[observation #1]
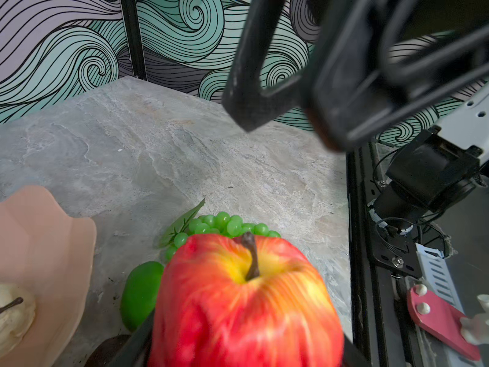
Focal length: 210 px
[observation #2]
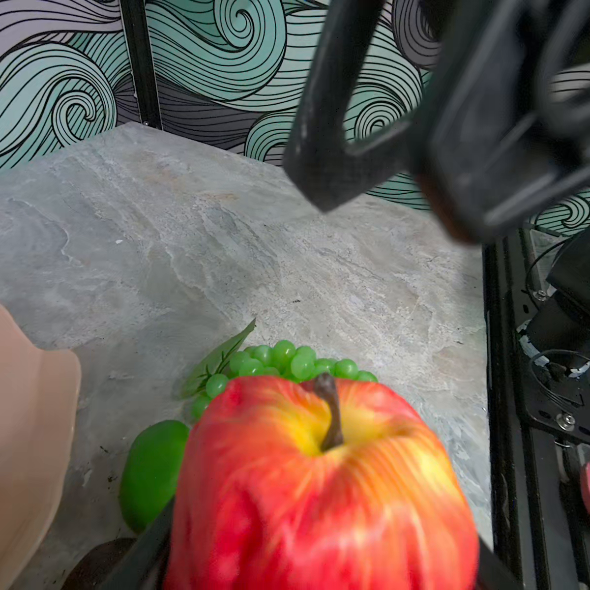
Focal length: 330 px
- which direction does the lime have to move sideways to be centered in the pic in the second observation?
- right
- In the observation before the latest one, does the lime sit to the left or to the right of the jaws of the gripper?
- left
